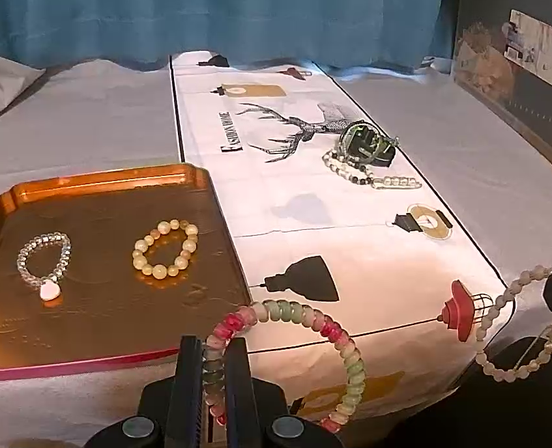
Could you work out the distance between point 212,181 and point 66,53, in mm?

~520 mm

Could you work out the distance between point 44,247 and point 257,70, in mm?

~584 mm

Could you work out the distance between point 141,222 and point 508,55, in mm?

~786 mm

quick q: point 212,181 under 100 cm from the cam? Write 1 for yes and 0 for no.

1

